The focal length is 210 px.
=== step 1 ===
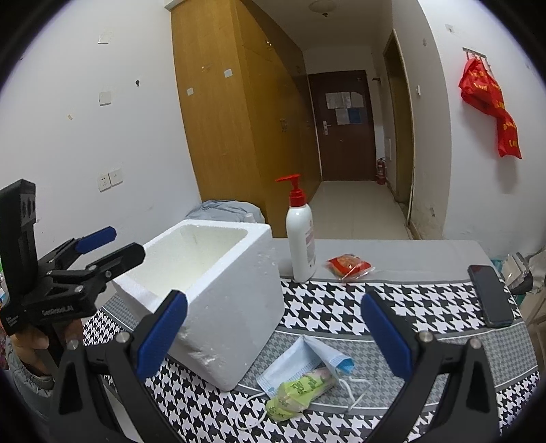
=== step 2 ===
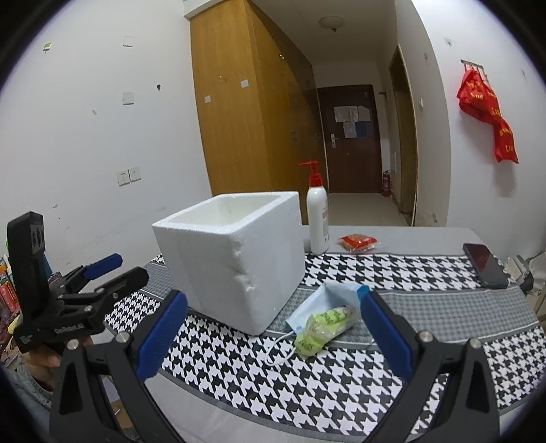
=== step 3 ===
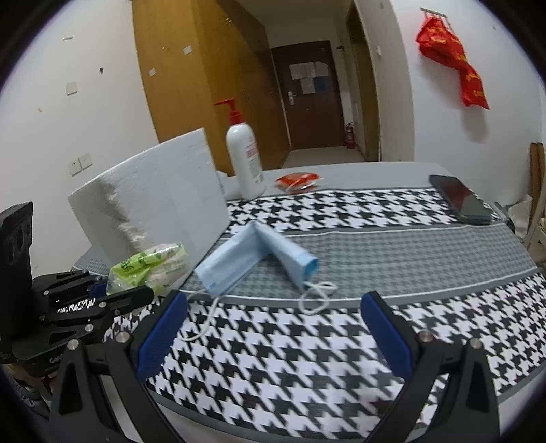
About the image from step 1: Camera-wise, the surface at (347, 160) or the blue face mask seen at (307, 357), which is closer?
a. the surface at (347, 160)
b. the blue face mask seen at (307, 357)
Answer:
b.
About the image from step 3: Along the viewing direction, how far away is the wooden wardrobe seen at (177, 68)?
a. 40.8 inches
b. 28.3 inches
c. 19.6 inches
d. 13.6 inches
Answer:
a.
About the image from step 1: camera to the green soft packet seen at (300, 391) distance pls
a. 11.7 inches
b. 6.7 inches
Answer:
b.
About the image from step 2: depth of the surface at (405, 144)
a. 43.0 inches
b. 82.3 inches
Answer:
b.
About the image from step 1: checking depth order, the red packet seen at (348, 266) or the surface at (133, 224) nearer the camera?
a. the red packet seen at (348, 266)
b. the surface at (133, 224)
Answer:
a.
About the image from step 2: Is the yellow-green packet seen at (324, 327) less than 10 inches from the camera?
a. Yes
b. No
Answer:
a.
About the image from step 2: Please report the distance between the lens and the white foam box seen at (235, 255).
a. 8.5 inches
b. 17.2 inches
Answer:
a.
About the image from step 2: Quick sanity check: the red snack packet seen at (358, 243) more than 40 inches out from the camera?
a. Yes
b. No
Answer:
b.
